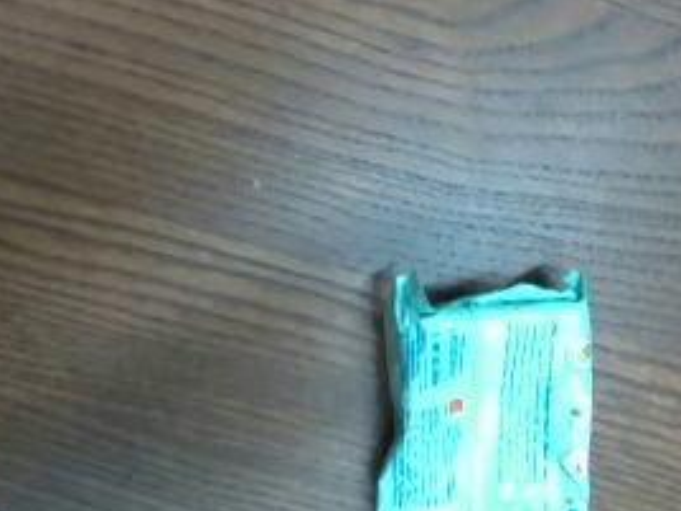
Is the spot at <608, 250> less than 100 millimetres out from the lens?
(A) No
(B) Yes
A
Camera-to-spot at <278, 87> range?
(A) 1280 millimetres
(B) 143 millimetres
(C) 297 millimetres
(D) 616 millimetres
C
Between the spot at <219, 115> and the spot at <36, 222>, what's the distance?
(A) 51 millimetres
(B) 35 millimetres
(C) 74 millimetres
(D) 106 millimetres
C
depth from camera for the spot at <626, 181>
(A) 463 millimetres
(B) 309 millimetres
B
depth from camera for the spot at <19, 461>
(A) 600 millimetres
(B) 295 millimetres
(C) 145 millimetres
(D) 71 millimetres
B
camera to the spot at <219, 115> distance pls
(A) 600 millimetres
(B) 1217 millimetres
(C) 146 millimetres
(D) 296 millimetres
D
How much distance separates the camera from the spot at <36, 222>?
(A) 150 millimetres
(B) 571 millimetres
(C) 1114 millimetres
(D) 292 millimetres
D
